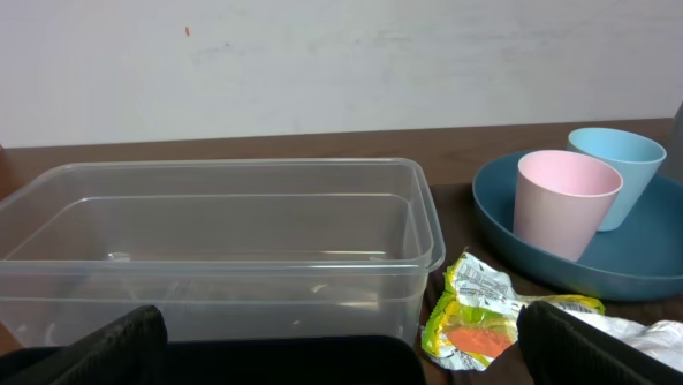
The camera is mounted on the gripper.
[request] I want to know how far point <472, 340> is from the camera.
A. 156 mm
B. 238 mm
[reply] B. 238 mm
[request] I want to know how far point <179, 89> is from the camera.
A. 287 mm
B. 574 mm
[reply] B. 574 mm
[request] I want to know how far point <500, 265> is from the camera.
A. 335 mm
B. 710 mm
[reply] A. 335 mm
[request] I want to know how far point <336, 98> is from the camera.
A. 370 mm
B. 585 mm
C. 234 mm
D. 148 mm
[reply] B. 585 mm
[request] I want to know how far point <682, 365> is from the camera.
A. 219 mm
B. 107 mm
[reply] A. 219 mm
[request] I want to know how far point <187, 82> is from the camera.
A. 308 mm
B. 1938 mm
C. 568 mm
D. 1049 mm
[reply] C. 568 mm
